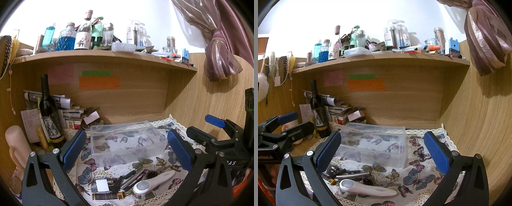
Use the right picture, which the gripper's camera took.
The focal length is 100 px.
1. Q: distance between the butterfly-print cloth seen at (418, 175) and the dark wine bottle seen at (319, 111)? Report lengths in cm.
It comes to 46.8 cm.
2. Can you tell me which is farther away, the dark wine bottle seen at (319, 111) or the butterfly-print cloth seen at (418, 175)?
The farther one is the dark wine bottle.
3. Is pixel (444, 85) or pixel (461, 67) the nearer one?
Pixel (461, 67), I think.
